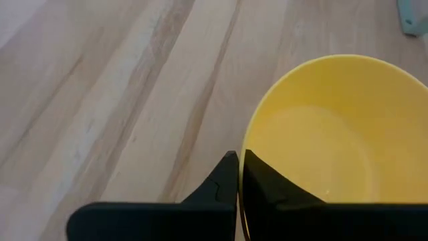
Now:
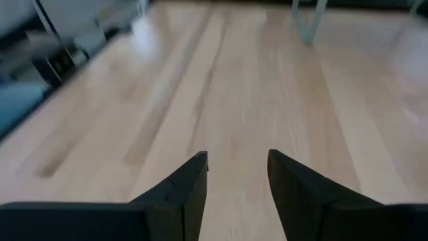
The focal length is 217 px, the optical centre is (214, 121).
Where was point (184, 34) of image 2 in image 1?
out of view
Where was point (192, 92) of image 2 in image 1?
[153, 166]
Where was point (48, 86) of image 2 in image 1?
out of view
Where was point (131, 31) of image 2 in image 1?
out of view
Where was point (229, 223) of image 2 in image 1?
out of view
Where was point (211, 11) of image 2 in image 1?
out of view
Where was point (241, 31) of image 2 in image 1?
out of view
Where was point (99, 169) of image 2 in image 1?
out of view
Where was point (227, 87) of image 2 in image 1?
hidden
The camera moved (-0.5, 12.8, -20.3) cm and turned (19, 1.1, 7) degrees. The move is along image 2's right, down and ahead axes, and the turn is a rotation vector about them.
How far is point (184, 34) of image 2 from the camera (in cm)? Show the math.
Same point in image 1: out of view, so can't triangulate
Depth by eye: about 47.9 cm
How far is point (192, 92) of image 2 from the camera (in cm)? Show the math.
Same point in image 1: (153, 166)
Lens distortion: small
Corrected for the turn = (153, 166) rotated by (-19, -1.1, -7) degrees = (151, 259)
Shift in y = 259 - 92 = 167 px
Pixels from centre = 259 - 121 = 138 px
Depth = (focal length * move down - pixels from centre * move ahead) / shift = (217 * 12.8 - 138 * (-20.3)) / 167 = (2777.6 - (-2801.4)) / 167 = 5579 / 167 = 33.4 cm
